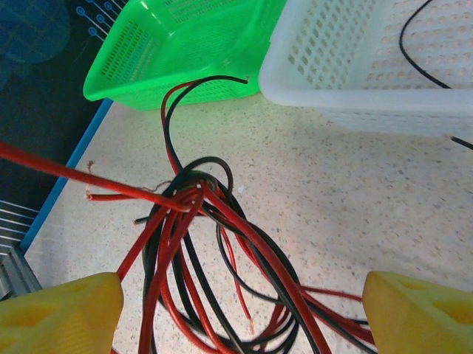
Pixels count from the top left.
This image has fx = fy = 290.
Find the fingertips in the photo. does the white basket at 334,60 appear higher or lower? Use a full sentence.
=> In the photo, the white basket at 334,60 appears higher than the fingertips.
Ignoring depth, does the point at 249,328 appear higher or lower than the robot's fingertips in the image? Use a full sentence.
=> The point at 249,328 is lower in the image.
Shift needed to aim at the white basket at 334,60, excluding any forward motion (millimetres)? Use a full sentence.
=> To aim the arm at the white basket at 334,60, jog it 93 mm right and 52 mm up.
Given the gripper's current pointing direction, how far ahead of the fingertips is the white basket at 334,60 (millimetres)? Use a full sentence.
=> In the pointing direction, the distance still to close between the jaws and the white basket at 334,60 is 238 mm.
